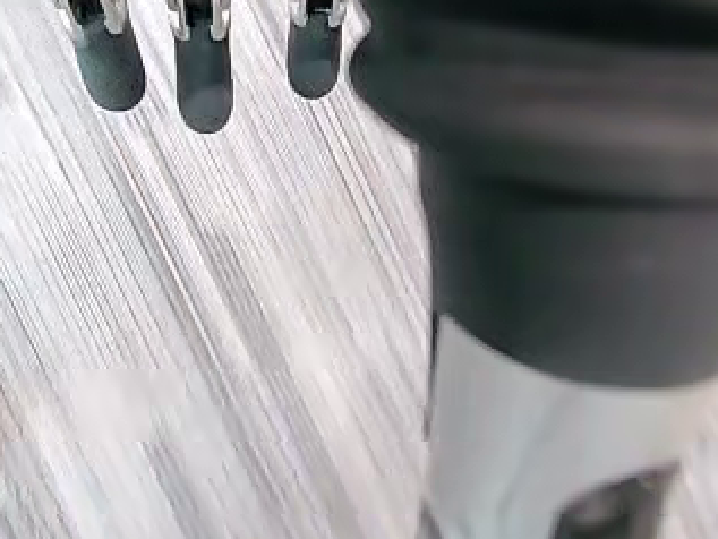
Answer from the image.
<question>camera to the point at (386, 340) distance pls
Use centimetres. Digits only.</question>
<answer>72.1</answer>
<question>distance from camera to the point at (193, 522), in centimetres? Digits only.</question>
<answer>59.1</answer>
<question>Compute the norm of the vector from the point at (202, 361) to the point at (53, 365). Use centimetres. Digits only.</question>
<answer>13.0</answer>
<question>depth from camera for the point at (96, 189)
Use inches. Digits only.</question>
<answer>22.1</answer>
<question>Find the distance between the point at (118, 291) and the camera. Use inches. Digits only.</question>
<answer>22.3</answer>
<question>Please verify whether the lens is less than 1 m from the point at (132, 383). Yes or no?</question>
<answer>yes</answer>
